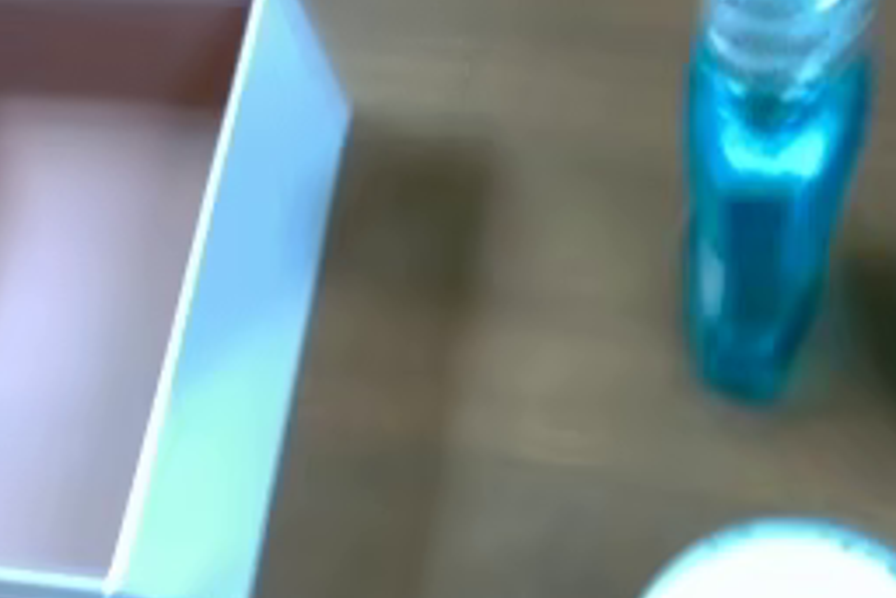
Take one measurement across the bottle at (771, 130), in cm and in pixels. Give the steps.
True span ~ 3.8 cm
Endpoints: (683, 122), (861, 140)
Span in the image = sqrt((861 - 683)**2 + (140 - 122)**2) = 179 px
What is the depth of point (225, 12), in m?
0.37
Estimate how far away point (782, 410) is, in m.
0.36
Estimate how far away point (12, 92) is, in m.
0.44
